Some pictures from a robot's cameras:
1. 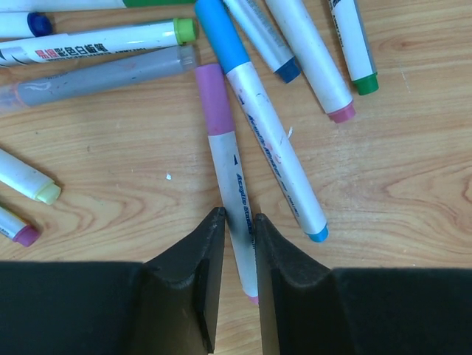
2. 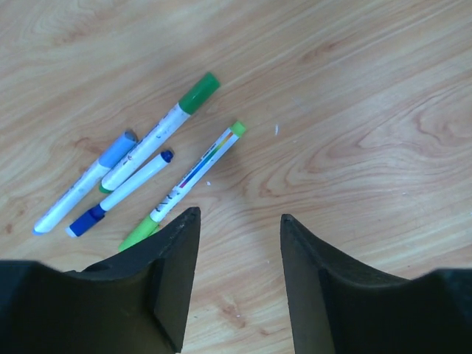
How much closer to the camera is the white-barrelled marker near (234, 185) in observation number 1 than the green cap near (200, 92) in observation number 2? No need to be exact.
57 mm
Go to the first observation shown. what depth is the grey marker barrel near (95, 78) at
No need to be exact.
126 mm
